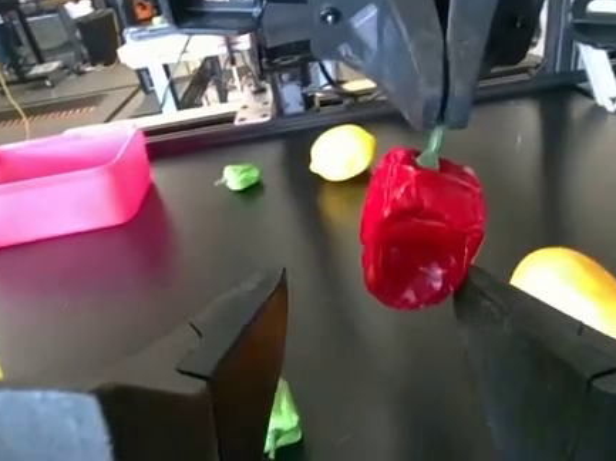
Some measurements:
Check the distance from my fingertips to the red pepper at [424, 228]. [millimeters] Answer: 23
